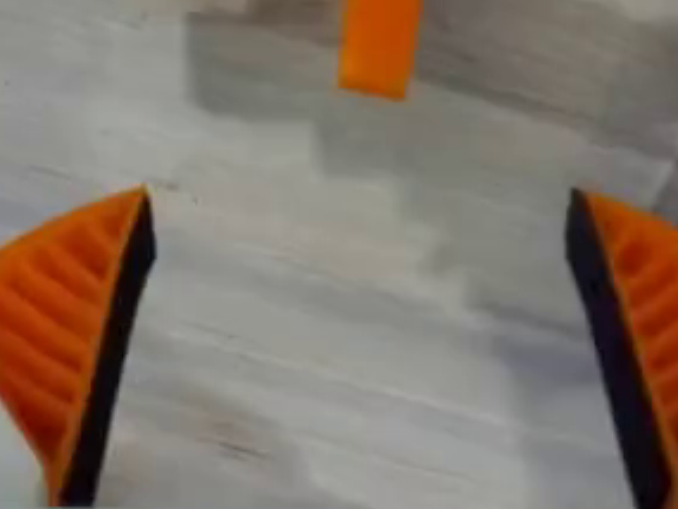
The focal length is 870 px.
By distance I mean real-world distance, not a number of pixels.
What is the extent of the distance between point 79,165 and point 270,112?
0.08m

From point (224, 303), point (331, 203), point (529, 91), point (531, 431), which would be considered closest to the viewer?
point (529, 91)

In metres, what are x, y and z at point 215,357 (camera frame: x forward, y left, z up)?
(0.394, 0.055, -0.046)

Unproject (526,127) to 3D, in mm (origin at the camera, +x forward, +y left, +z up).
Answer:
(335, -73, 50)

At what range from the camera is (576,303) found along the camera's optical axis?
376 mm

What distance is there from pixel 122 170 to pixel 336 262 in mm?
95

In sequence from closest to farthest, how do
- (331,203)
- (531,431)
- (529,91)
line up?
1. (529,91)
2. (331,203)
3. (531,431)

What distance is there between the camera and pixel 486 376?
39.7 centimetres

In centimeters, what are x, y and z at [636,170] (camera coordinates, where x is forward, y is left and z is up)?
(34.3, -11.9, 3.4)

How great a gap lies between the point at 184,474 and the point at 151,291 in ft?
0.34

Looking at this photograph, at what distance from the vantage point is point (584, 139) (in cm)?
33.7

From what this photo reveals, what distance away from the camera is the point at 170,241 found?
1.193ft

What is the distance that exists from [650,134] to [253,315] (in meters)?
0.18

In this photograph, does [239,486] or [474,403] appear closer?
[474,403]

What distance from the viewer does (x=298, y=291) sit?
375 mm

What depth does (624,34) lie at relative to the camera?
31.5 centimetres

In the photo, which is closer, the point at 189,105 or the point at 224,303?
the point at 189,105

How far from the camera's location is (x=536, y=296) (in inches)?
14.75

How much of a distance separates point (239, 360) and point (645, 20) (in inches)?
8.74

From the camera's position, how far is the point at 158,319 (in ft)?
1.26

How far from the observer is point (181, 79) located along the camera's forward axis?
32.7cm

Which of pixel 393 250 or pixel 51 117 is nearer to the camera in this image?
pixel 51 117

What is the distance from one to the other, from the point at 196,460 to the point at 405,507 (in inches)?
4.13
